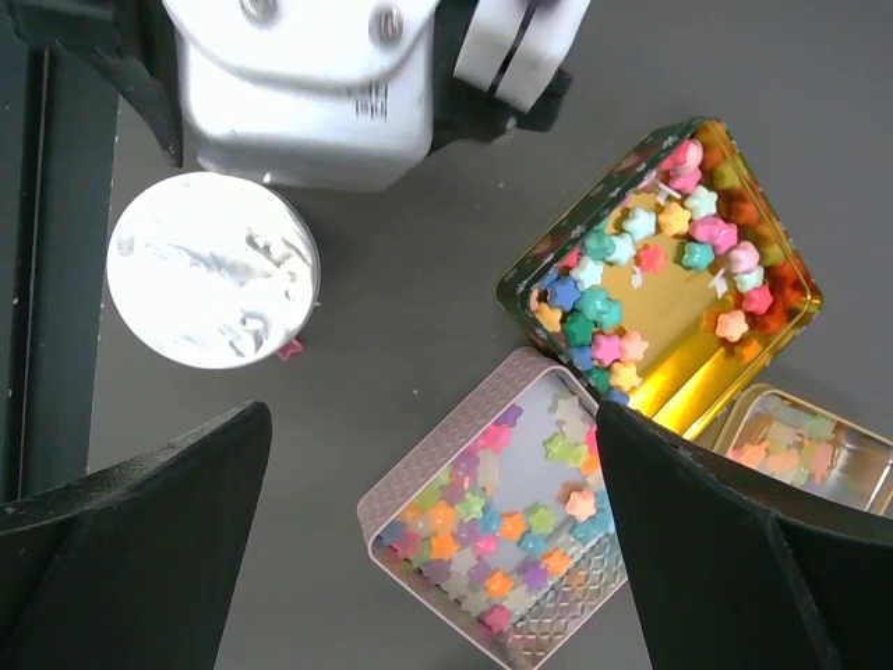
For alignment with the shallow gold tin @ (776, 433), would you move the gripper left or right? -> Right, that's it.
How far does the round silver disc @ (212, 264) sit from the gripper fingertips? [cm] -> I estimate 13.0 cm.
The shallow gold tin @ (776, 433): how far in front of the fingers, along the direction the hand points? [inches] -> Still 6.0 in.
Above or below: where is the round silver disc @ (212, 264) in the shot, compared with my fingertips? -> In the shot, the round silver disc @ (212, 264) is above the fingertips.
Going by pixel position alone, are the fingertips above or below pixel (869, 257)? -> The fingertips appear below pixel (869, 257) in the shot.
